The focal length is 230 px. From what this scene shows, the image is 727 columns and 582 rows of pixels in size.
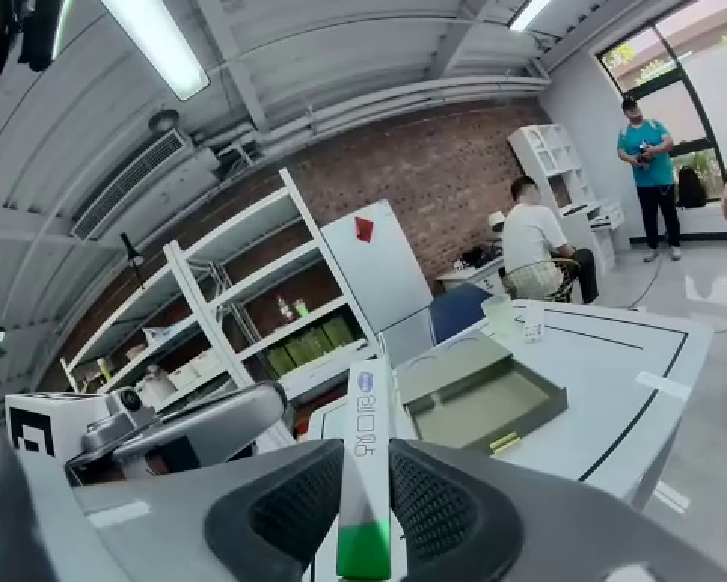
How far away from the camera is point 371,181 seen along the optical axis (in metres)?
2.257

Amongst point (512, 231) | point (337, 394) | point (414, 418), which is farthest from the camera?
point (337, 394)

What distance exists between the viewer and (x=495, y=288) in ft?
5.865

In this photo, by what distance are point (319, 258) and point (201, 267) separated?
1.076 m

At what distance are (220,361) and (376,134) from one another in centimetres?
258.5

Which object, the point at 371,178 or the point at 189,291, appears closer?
the point at 189,291

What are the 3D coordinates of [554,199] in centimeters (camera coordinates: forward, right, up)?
(218.7, 222.3, 116.1)

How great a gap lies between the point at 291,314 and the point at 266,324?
2.113 ft

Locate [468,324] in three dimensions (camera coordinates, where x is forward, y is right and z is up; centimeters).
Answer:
(107.8, 53.0, -16.2)

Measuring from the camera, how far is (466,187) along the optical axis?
235.7 cm

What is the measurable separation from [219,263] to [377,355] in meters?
1.732

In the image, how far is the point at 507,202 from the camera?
2.409m

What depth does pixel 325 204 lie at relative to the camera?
221.0 cm

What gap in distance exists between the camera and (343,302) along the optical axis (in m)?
1.564

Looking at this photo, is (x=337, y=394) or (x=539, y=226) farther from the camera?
(x=337, y=394)

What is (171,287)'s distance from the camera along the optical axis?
1741 mm

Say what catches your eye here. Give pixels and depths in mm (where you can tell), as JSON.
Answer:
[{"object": "desk", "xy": [592, 361]}, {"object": "open box", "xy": [477, 398], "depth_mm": 371}]

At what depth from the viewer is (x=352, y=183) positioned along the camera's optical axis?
88.08 inches
